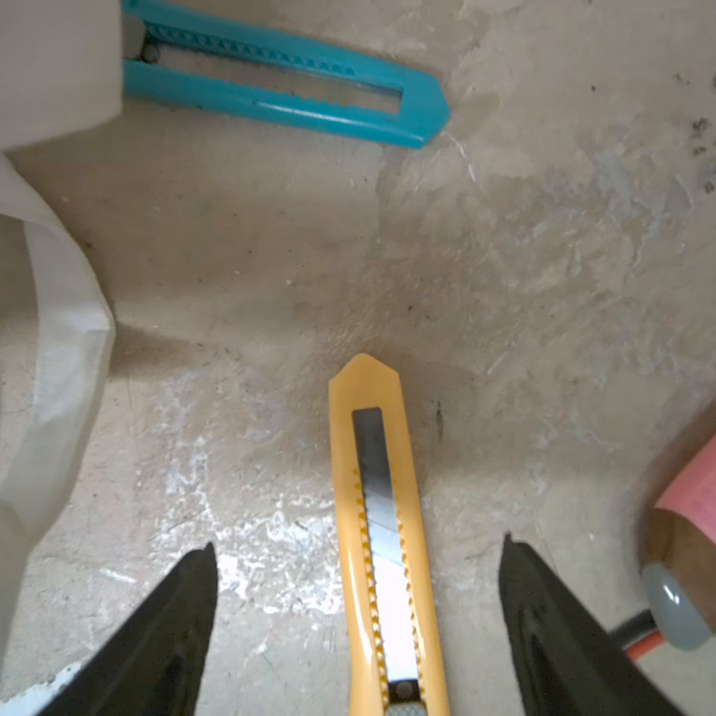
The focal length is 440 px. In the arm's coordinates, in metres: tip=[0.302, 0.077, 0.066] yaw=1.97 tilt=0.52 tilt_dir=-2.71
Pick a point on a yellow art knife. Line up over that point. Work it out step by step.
Yellow art knife: at (376, 449)
Spot straight below the gripper: (360, 505)
Error right in the picture ≈ 0.004 m
Error up in the picture ≈ 0.016 m
Picture right, in the arm's axes = (cos(yaw), sin(yaw)) = (cos(1.97), sin(1.97)) = (-0.389, 0.921)
Picture up, in the arm's axes = (-sin(yaw), cos(yaw)) = (-0.921, -0.389)
Move = error right × picture right + error up × picture up = 0.004 × (-0.389, 0.921) + 0.016 × (-0.921, -0.389) = (-0.016, -0.003) m
Goal = tip + move = (0.302, 0.077) + (-0.016, -0.003) = (0.286, 0.074) m
Length of the move = √((-0.016)² + (-0.003)²) = 0.016 m
Lined up already (within 0.02 m)? 0.016 < 0.02, so yes
